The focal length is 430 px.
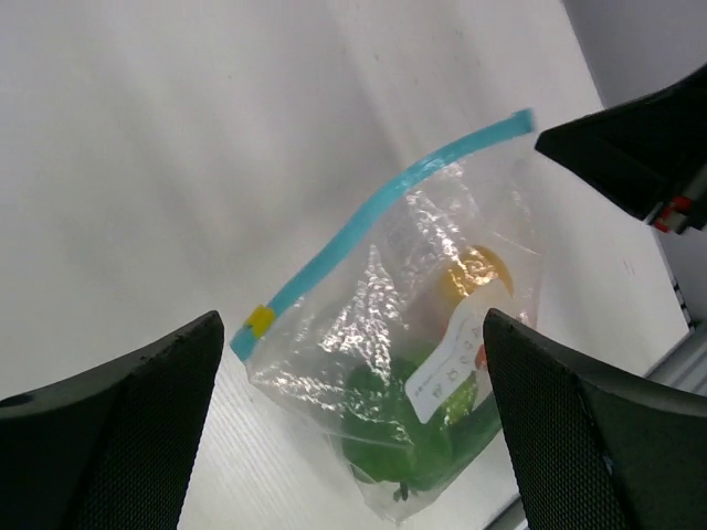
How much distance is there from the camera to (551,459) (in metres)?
0.099

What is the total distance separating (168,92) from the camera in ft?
1.153

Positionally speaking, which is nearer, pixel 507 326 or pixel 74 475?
pixel 74 475

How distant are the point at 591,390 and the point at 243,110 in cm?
36.3

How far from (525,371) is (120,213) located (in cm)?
32.2

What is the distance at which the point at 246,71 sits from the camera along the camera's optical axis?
14.86 inches

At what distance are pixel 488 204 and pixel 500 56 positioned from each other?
176mm

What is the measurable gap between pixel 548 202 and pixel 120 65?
45.4 centimetres

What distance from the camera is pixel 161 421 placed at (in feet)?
0.337

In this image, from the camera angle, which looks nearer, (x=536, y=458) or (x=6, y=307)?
(x=536, y=458)

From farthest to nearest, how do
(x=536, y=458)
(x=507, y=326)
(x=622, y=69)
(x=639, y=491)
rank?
(x=622, y=69) → (x=507, y=326) → (x=536, y=458) → (x=639, y=491)

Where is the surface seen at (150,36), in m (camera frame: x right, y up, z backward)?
(-0.169, 0.189, -0.349)

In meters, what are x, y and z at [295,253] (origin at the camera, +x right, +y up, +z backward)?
(-0.055, 0.013, -0.383)

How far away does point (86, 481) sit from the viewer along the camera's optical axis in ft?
0.246

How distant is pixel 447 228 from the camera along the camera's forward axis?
432 millimetres

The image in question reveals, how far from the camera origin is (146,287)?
33.5cm

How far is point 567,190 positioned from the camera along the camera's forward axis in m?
0.520

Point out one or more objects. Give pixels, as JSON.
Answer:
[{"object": "white label", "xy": [449, 359]}]
